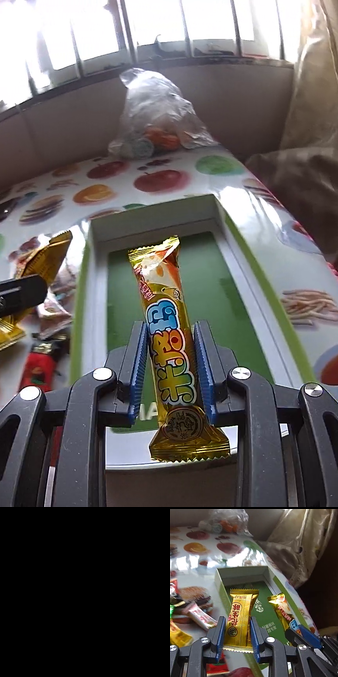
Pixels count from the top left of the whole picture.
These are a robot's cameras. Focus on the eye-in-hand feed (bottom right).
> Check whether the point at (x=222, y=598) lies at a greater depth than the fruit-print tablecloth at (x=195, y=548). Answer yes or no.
no
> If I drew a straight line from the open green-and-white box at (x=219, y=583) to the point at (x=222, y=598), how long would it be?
3.0 centimetres
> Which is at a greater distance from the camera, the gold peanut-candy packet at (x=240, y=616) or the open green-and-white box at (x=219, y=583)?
The open green-and-white box, by depth.
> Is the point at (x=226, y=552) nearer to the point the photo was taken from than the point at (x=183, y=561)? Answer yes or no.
no
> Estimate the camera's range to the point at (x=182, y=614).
I'd say 15.8 centimetres.
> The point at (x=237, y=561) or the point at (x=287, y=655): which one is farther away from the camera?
The point at (x=237, y=561) lies farther out.
